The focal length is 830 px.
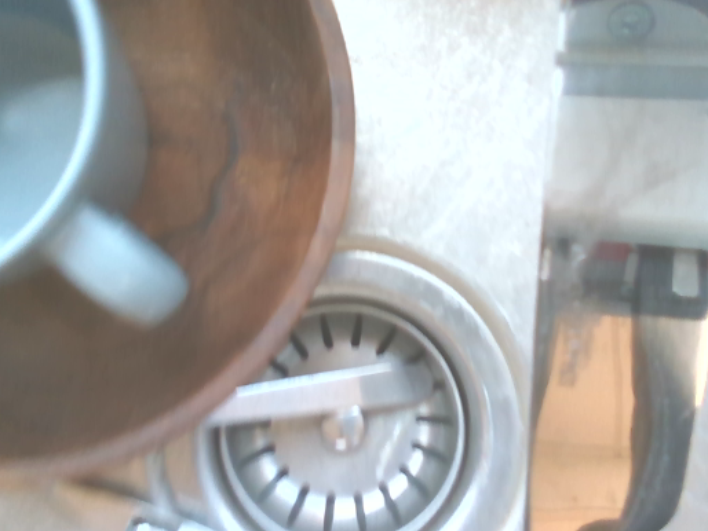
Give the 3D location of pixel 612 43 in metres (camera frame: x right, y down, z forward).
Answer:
(0.075, -0.065, 0.245)

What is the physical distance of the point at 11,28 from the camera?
249 mm

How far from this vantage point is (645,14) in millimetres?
244

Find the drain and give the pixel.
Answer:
(342,436)

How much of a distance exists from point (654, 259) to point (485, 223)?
1.94 inches

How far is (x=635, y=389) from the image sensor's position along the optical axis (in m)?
0.241

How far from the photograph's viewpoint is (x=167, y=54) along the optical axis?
254mm

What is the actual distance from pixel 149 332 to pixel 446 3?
13.0 centimetres

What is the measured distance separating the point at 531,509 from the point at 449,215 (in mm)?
87

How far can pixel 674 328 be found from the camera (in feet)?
0.792

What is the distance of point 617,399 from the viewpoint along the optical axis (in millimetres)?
241

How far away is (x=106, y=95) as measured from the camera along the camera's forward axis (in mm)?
185

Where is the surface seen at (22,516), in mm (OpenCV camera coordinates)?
(-94, 71, 238)

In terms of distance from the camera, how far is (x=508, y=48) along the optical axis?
0.807 feet

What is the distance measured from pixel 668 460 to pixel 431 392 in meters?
0.069
